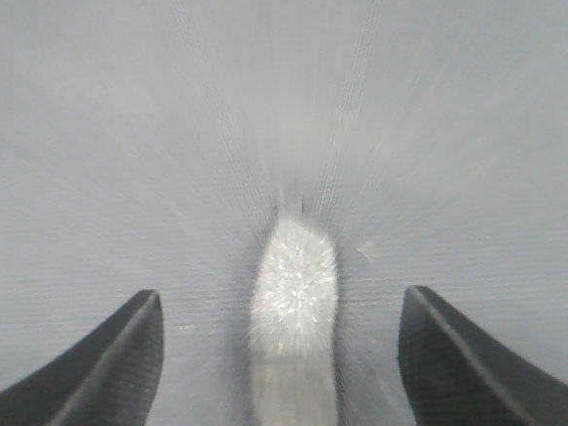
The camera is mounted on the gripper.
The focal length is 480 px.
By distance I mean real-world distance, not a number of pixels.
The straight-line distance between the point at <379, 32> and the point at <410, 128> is 0.052 m.
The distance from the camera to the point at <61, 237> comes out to 0.241 m.
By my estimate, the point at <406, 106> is 0.236 m from the camera.
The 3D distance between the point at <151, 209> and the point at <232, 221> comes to 0.041 m.
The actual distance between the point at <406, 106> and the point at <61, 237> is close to 0.182 m.
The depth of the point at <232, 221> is 0.236 m.
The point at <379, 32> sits 0.242 m from the camera.
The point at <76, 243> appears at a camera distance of 0.240 m.
